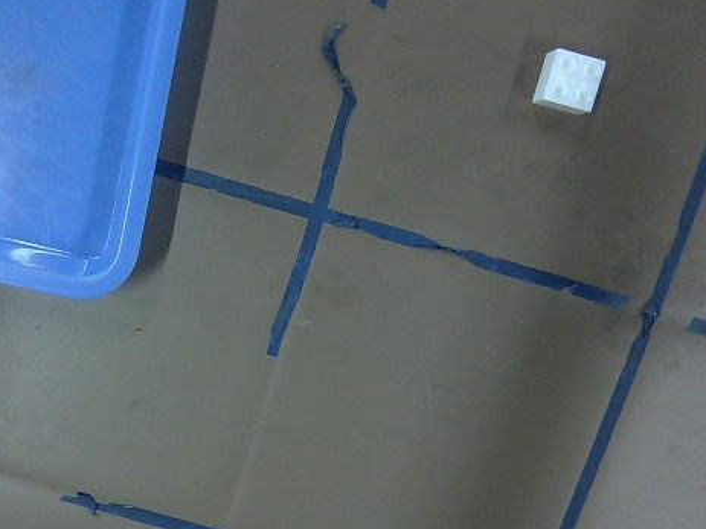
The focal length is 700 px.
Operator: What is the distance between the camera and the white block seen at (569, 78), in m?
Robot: 0.433 meters, roughly.
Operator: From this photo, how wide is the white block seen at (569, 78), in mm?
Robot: roughly 36 millimeters
